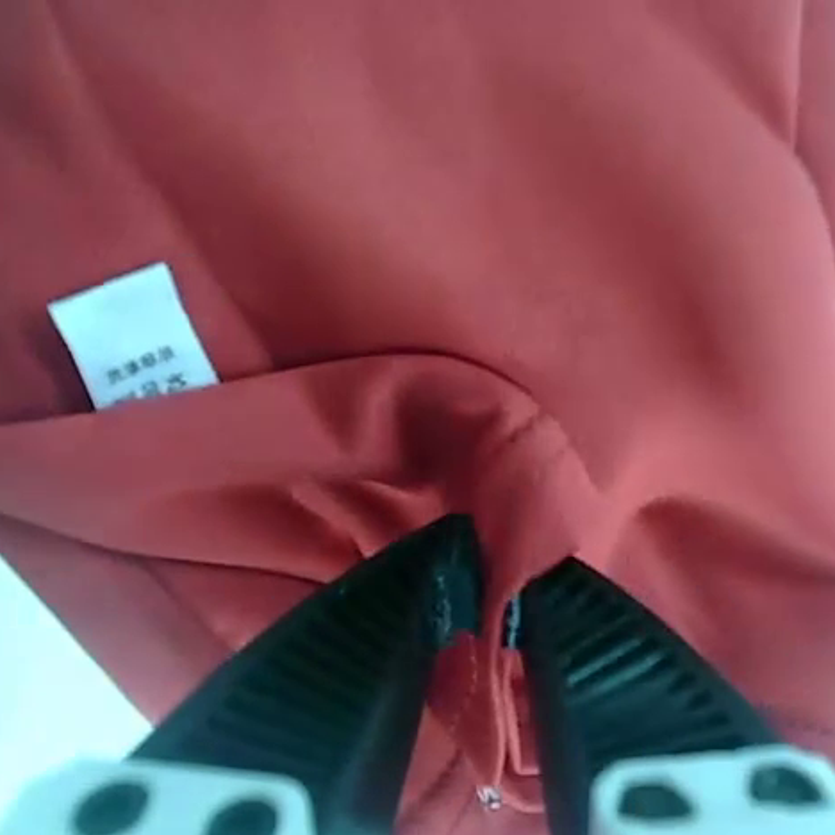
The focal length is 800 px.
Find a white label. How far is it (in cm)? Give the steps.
Location: (134, 339)
Endpoints: (105, 282), (155, 394)
Size in pixels = √((155 - 105)² + (394 - 282)²) = 123 px
True size ≈ 1.9 cm
Distance from the camera = focal length · true size / size in pixels = 800 · 1.9 / 123 = 12.4 cm
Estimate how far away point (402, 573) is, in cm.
11.6
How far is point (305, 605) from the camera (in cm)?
10.7
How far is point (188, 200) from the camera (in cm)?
12.2
